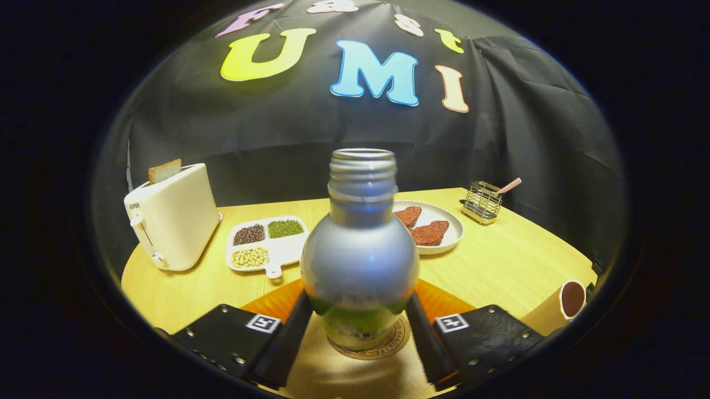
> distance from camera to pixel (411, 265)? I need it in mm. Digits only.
89
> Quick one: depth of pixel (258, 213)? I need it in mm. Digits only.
415
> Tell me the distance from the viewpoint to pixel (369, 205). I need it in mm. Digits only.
79
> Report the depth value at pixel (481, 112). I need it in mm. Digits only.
659
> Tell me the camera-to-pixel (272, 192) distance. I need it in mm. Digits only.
491
